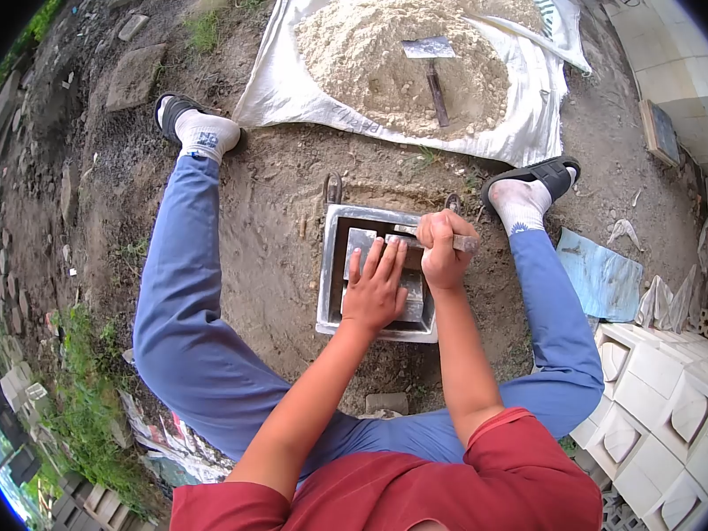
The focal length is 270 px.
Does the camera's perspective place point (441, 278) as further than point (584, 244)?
No

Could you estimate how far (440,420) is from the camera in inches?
18.32

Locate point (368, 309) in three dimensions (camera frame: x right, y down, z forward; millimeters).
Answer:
(24, 75, 458)

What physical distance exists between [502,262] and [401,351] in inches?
13.61

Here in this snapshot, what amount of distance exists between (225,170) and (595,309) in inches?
44.68

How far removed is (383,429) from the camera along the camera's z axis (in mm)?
446

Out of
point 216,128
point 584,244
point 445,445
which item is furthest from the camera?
point 584,244

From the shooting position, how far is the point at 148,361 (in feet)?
0.864

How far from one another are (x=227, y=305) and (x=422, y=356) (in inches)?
20.44

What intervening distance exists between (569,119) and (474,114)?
0.388m

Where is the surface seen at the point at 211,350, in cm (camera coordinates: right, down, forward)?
(-19.8, 11.6, 32.7)

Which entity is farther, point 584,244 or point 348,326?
point 584,244

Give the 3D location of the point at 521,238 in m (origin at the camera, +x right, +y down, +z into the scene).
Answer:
(0.354, -0.060, 0.500)

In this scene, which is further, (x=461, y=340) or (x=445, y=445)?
(x=445, y=445)

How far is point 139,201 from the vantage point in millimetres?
557

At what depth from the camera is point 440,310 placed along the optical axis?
37.0 cm

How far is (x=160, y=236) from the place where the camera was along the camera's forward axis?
0.354m

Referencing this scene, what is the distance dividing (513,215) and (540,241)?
8.0cm

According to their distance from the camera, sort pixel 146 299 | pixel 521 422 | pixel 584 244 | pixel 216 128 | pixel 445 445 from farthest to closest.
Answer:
pixel 584 244, pixel 216 128, pixel 445 445, pixel 146 299, pixel 521 422

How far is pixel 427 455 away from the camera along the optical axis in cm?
38.9

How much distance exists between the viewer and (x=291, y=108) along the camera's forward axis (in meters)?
0.525

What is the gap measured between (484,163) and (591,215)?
43.3cm

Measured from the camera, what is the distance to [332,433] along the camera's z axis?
1.313 ft
